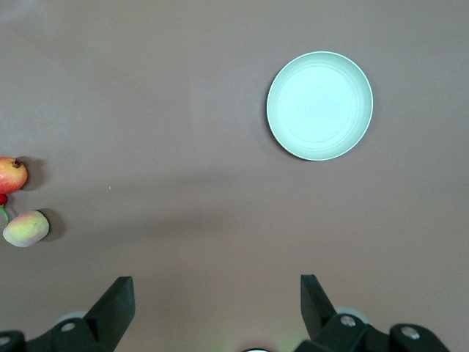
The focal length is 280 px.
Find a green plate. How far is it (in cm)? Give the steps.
Pixel: (319, 100)
Endpoints: (319, 51), (319, 160)
Size in the image = 160 - 51 = 109 px
Physical size ≈ 22.9 cm
Depth = focal length * physical size / size in the image = 280 * 22.9 / 109 = 58.8 cm
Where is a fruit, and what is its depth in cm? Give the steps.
Pixel: (13, 172)
Endpoints: (13, 158), (13, 191)
Size in the image = 191 - 158 = 33 px
Physical size ≈ 7.4 cm
Depth = focal length * physical size / size in the image = 280 * 7.4 / 33 = 62.8 cm
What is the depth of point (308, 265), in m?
0.675
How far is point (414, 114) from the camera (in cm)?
62.0
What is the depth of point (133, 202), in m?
0.657
